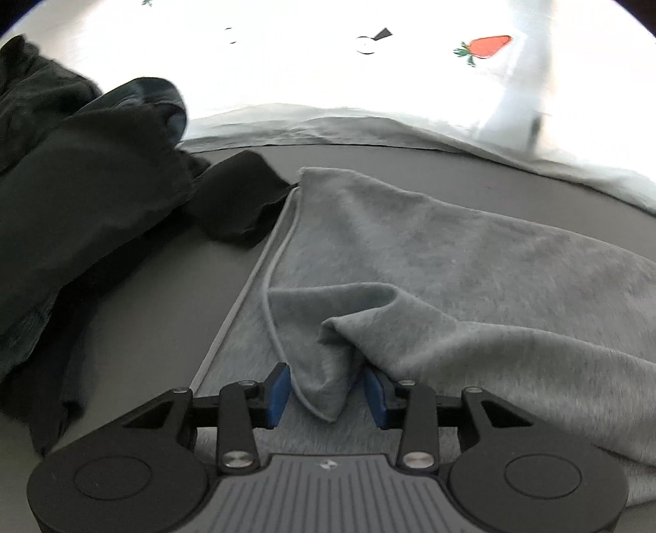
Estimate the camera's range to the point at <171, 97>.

Close to 233 millimetres.

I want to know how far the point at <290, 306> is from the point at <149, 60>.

My estimate is 504 millimetres.

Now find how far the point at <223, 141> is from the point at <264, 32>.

The distance is about 202 millimetres.

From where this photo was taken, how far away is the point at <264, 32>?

That's 293 millimetres.

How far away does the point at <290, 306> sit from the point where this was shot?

I'd estimate 201 millimetres.

